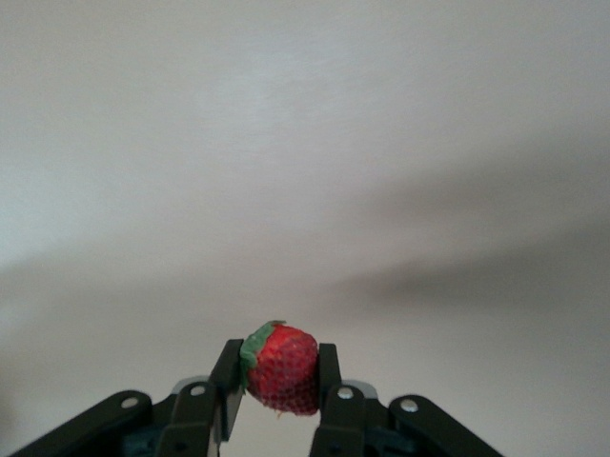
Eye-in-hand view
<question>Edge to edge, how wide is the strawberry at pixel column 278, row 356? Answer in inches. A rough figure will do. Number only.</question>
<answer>1</answer>
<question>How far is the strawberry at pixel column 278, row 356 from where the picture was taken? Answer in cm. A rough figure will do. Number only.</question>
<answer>13</answer>
